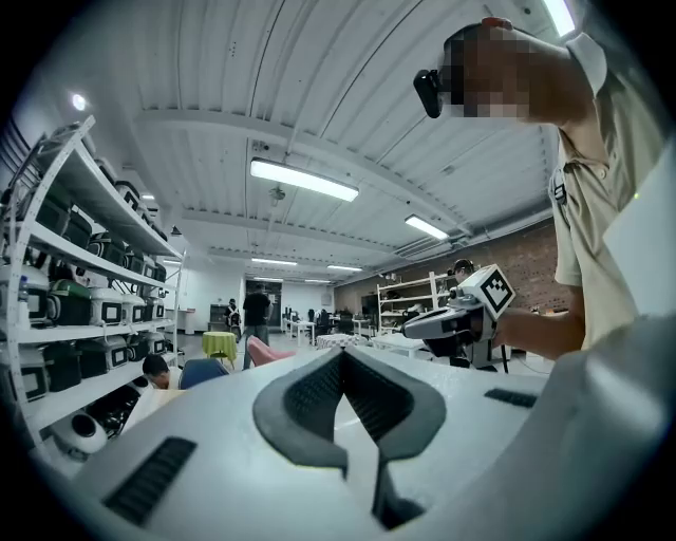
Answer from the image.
> Which has the larger distance to the camera, the spot at column 290, row 196 or the spot at column 399, row 167?
spot at column 290, row 196
> I'm trying to figure out if the spot at column 227, row 335 or the spot at column 262, row 167 is closer to the camera. Which?
spot at column 262, row 167
> What's the distance from my viewpoint to the spot at column 213, row 152, in metres?
1.31
